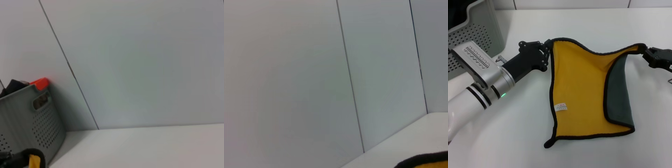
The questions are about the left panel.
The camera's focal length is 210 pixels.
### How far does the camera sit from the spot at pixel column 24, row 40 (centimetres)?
64.7 centimetres.

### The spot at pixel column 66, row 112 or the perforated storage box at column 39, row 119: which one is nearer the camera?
The perforated storage box at column 39, row 119.

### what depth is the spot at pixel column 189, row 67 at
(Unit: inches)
16.8 inches.

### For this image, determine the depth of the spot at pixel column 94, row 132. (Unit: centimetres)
62.7 centimetres.

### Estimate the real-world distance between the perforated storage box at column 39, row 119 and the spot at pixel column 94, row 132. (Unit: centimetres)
16.8 centimetres.

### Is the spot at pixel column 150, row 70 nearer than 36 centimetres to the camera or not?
Nope.

